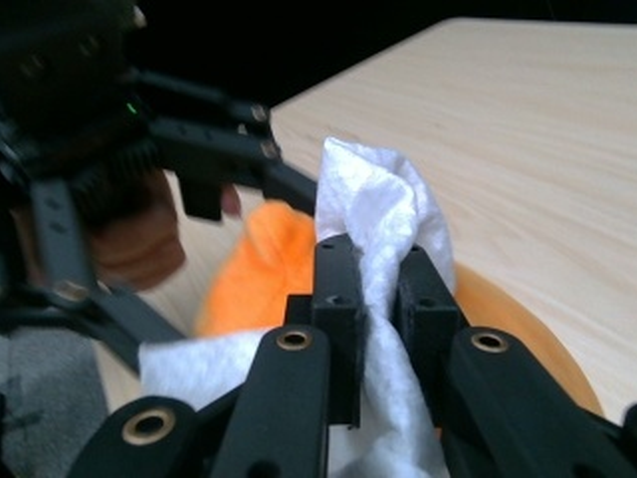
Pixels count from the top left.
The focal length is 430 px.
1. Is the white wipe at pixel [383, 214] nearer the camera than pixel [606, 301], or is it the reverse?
The white wipe at pixel [383, 214].
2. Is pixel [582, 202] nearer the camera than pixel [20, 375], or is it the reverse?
Pixel [582, 202].
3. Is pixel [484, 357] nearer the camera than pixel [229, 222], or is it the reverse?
Pixel [484, 357].
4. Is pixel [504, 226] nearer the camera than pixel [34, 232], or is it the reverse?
Pixel [34, 232].
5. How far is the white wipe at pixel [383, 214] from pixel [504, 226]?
Approximately 21 cm.
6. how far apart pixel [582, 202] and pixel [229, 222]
Approximately 27 cm.
